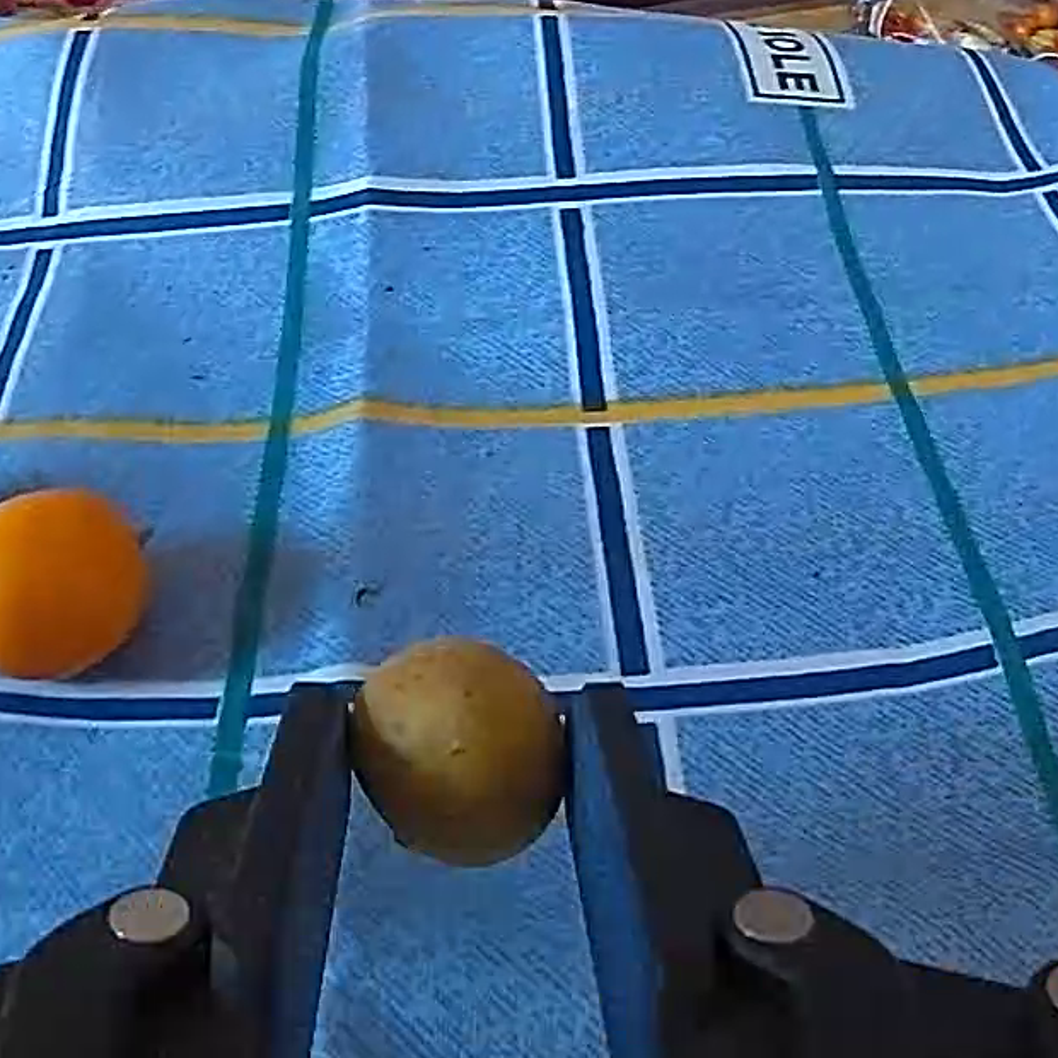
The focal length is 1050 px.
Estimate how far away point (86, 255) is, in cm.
29.0
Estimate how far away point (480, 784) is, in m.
0.107
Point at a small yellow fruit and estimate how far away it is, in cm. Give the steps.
Location: (458, 751)
Edge pixels: (394, 656), (528, 844)
Size in the image = √((528 − 394)² + (844 − 656)²) = 231 px
Real size ≈ 2.6 cm
Depth = focal length × real size / size in the image = 1050 × 2.6 / 231 = 11.8 cm
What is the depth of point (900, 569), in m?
0.207
